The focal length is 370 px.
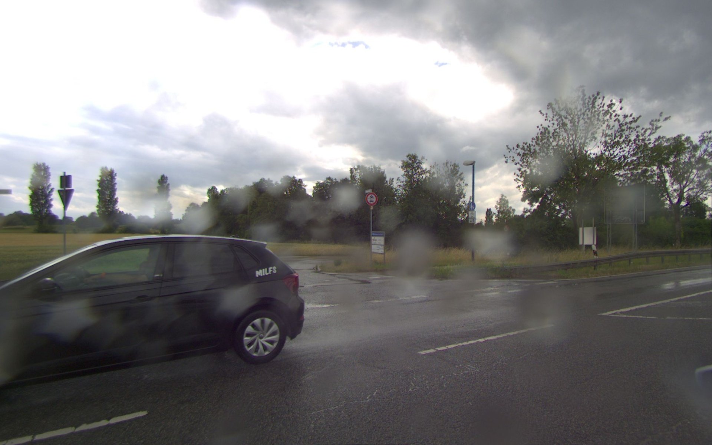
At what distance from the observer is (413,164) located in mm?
40507

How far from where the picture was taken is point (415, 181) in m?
48.8

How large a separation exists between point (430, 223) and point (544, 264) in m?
27.2

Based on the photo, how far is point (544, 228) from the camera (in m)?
45.0

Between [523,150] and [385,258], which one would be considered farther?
[523,150]

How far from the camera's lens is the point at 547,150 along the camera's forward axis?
3119 centimetres

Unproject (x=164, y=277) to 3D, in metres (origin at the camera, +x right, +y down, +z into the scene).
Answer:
(-1.98, 0.51, 3.71)

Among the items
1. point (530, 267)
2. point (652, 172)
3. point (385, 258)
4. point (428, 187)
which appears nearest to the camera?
point (530, 267)

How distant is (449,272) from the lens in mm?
13430

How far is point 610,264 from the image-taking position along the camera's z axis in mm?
15846

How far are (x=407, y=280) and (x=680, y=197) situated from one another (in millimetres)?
37335

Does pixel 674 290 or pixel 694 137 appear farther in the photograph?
pixel 694 137

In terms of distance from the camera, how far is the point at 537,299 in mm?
7927

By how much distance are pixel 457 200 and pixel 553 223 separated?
1481 centimetres

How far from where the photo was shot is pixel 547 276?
499 inches

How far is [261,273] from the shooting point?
4.20m

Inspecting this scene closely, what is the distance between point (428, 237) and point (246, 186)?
169 feet

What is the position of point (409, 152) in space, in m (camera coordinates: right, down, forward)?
(5.78, -7.93, 41.47)

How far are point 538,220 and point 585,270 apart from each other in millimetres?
34992

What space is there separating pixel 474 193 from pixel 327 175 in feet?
146

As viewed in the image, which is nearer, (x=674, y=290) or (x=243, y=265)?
(x=243, y=265)

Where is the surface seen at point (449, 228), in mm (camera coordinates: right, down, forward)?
(10377, 395, 41808)

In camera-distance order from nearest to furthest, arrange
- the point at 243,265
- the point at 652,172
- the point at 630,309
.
the point at 243,265 < the point at 630,309 < the point at 652,172
